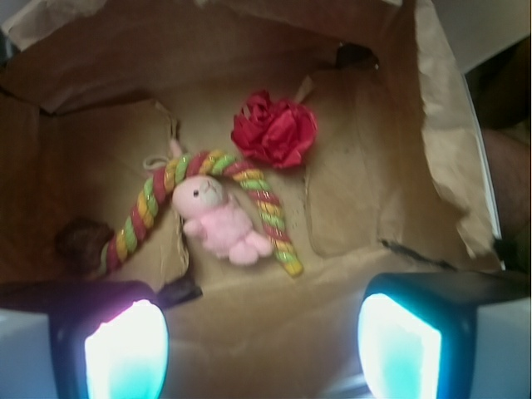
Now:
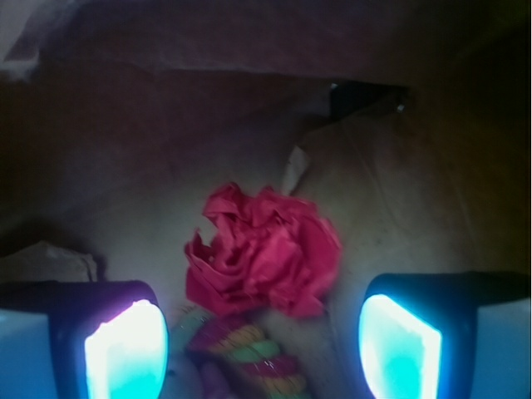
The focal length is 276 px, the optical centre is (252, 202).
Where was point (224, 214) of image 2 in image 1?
[258, 104]
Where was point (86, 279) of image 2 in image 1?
[169, 130]
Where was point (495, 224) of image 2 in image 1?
[411, 141]
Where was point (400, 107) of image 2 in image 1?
[376, 66]
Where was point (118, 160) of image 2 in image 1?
[201, 63]
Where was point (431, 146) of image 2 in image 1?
[388, 92]
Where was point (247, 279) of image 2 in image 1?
[265, 135]
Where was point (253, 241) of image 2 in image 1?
[272, 114]
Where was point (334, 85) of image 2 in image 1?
[341, 44]
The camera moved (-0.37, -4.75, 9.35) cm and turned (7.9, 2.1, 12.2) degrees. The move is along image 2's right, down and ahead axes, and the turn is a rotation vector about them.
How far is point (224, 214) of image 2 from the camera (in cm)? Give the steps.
Same point in image 1: (258, 104)
Lens distortion: small
With the camera's turn undone = (258, 104) rotated by (-7.9, -2.1, -12.2) degrees = (232, 147)
Parallax in y = 147 - 214 = -67 px
Pixels from centre = 147 - 202 = -55 px
Depth = (focal length * move down - pixels from centre * move ahead) / parallax = (276 * (-4.75) - (-55) * 9.35) / (-67) = (-1311 - (-514.25)) / (-67) = -796.75 / (-67) = 11.9 cm
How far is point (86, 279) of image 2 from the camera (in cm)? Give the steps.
Same point in image 1: (169, 130)
Lens distortion: too large to triangulate
Depth: about 12.4 cm
